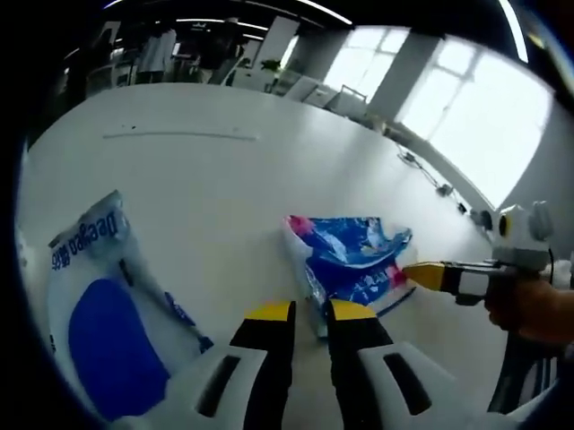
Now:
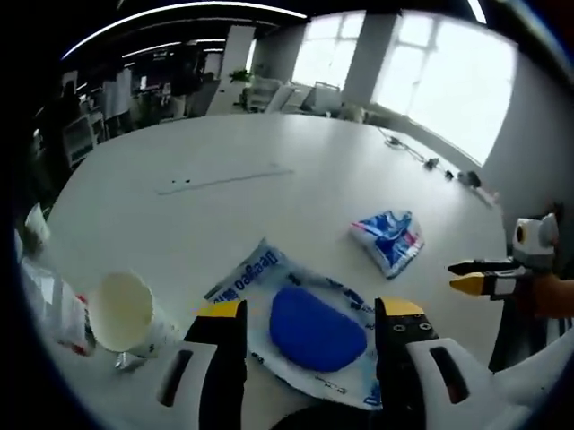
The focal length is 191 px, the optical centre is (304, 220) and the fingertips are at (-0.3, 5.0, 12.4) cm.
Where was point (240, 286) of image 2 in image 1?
[73, 249]
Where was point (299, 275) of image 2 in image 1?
[133, 267]
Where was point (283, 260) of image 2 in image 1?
[126, 235]
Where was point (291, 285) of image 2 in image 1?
[121, 279]
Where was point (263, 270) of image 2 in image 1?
[97, 239]
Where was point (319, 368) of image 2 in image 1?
out of view
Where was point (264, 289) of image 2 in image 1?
[88, 268]
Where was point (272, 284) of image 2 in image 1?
[99, 265]
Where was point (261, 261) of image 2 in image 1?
[98, 223]
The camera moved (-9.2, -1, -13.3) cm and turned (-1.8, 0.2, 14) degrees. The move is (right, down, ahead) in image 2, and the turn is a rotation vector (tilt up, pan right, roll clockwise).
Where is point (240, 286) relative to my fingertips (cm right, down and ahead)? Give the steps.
Match in image 1: (73, 249)
Lens distortion: too large to triangulate
Depth ≈ 18.8 cm
Right of the camera ≈ -7.0 cm
Down from the camera ≈ 7.1 cm
Offset = (right, down, depth) - fingertips = (-7.0, 7.1, 18.8) - (-0.3, 5.0, 12.4) = (-6.7, 2.1, 6.4) cm
Between the fingers? no
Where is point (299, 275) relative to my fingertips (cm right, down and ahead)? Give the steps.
Match in image 1: (133, 267)
Lens distortion: too large to triangulate
Depth ≈ 21.5 cm
Right of the camera ≈ -0.7 cm
Down from the camera ≈ 6.4 cm
Offset = (right, down, depth) - fingertips = (-0.7, 6.4, 21.5) - (-0.3, 5.0, 12.4) = (-0.4, 1.4, 9.1) cm
Between the fingers? no
